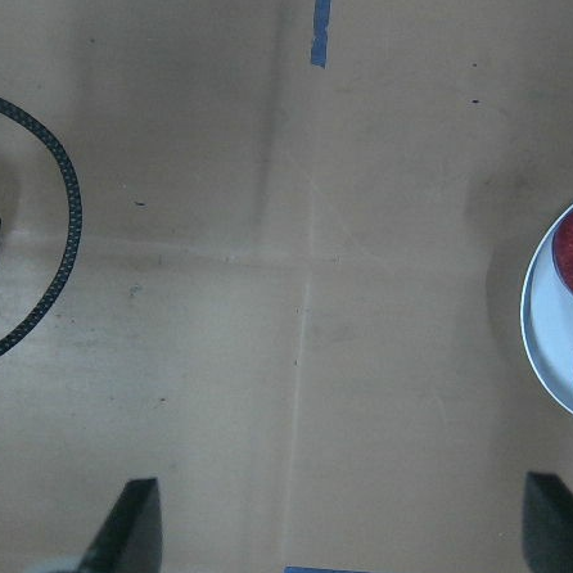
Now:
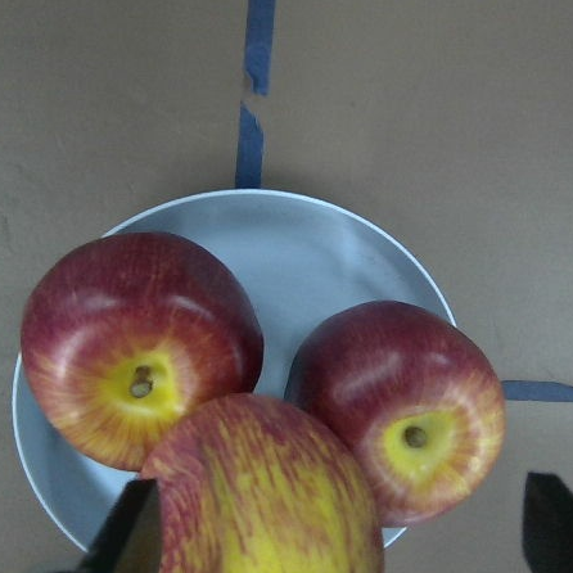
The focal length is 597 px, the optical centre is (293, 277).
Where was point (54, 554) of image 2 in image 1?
[508, 404]
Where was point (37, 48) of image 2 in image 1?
[546, 96]
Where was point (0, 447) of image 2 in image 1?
[488, 329]
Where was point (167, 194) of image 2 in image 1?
out of view
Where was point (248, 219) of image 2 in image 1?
out of view
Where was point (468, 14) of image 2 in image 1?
out of view
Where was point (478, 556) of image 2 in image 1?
out of view
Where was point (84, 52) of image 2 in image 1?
[570, 98]
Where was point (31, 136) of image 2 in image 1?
[536, 144]
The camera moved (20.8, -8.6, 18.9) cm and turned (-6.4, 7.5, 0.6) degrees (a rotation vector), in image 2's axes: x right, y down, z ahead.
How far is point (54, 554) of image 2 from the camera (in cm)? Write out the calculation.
Same point in image 1: (508, 404)
Lens distortion: small
Without the rotation = (508, 404) rotated by (6.4, -7.5, -0.6) degrees = (421, 330)
Shift in x = 421 - 54 = 367 px
Pixels from centre = 421 - 293 = 128 px
Depth = (focal length · move right - pixels from centre · move ahead) / shift = (597 · 20.8 - 128 · 18.9) / 367 = (12417.6 - 2419.2) / 367 = 9998.4 / 367 = 27.2 cm
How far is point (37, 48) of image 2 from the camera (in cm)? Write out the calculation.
Same point in image 1: (546, 96)
Lens distortion: small
Without the rotation = (546, 96) rotated by (6.4, -7.5, -0.6) degrees = (464, 28)
Shift in x = 464 - 37 = 427 px
Pixels from centre = 464 - 293 = 171 px
Depth = (focal length · move right - pixels from centre · move ahead) / shift = (597 · 20.8 - 171 · 18.9) / 427 = (12417.6 - 3231.9) / 427 = 9185.7 / 427 = 21.5 cm
